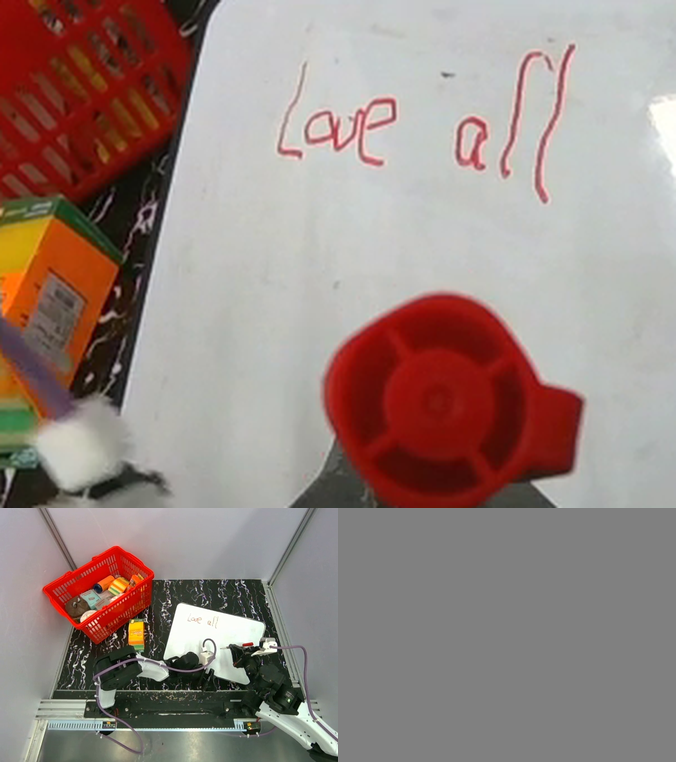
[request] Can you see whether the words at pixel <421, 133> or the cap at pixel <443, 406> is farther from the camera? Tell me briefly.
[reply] The words.
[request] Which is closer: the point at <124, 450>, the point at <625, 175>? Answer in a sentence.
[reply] The point at <124, 450> is closer to the camera.
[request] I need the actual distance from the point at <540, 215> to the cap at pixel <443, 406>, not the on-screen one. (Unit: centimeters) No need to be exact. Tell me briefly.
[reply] Best guess: 26 centimetres.
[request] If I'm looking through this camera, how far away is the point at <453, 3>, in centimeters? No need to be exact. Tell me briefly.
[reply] About 36 centimetres.
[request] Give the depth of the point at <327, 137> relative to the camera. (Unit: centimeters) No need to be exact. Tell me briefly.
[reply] Looks like 38 centimetres.
